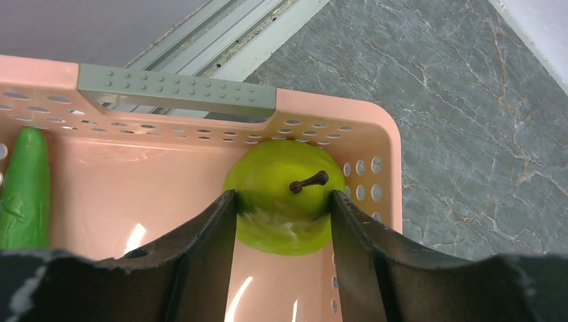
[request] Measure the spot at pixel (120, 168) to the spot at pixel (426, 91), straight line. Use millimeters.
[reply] About 249 millimetres.
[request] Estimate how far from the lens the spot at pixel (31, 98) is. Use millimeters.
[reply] About 119 millimetres.
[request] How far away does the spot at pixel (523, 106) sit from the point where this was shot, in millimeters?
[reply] About 283 millimetres.
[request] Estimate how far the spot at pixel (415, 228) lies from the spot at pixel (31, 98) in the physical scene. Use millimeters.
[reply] About 255 millimetres.
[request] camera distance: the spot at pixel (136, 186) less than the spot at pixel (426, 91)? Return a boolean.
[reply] True
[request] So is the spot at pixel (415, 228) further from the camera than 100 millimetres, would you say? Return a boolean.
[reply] True
